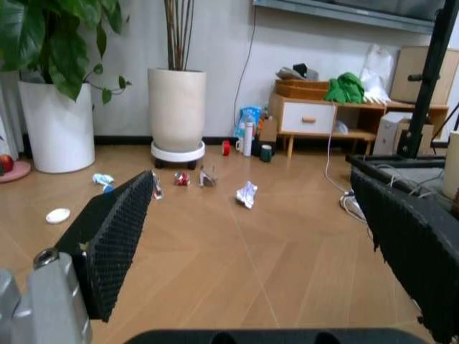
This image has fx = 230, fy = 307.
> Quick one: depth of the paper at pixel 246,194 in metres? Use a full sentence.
Seen from the camera, the paper at pixel 246,194 lies at a depth of 1.30 metres.
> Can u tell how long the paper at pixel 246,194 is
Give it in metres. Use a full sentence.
Based on the photo, the length of the paper at pixel 246,194 is estimated at 0.13 metres.
